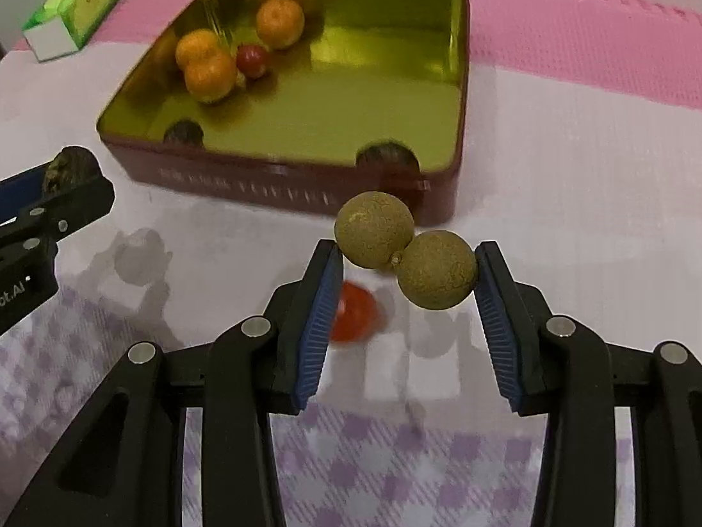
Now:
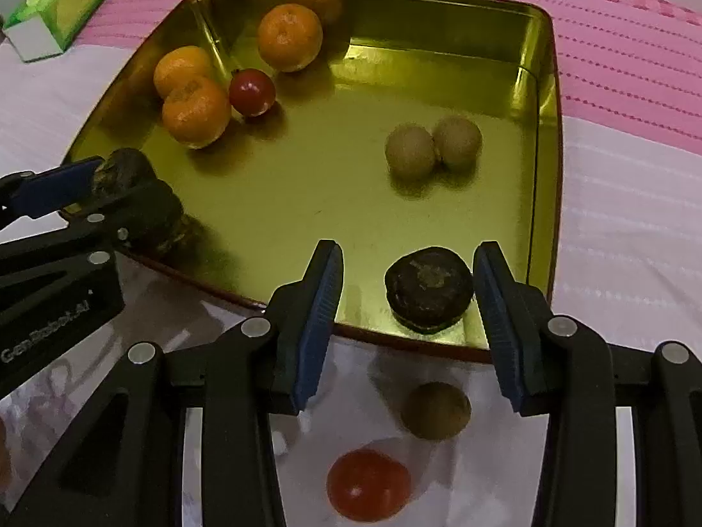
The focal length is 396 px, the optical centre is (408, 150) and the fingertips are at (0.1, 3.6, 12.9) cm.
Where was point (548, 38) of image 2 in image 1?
[467, 9]
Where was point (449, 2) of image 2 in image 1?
out of view
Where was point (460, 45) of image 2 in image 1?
[406, 22]
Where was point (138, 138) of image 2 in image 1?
[154, 107]
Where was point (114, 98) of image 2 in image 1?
[139, 74]
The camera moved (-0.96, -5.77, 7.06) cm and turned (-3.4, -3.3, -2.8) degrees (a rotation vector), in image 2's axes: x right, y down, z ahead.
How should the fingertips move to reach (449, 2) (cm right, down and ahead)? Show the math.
Same point in image 1: out of view, so can't triangulate
Depth ≈ 21.0 cm
Right of the camera ≈ 2.3 cm
Down from the camera ≈ -8.3 cm
Offset = (right, down, depth) - fingertips = (2.3, -8.3, 21.0) - (0.1, 3.6, 12.9) = (2.2, -11.9, 8.1) cm
Would closing now pinch that exact spot? no
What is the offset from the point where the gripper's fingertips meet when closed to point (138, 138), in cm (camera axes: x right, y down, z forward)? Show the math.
Same point in image 1: (154, 107)
Lens distortion: too large to triangulate
Depth ≈ 21.0 cm
Right of the camera ≈ -17.2 cm
Down from the camera ≈ -0.8 cm
Offset = (right, down, depth) - fingertips = (-17.2, -0.8, 21.0) - (0.1, 3.6, 12.9) = (-17.3, -4.4, 8.1) cm
Would closing now pinch that exact spot? no
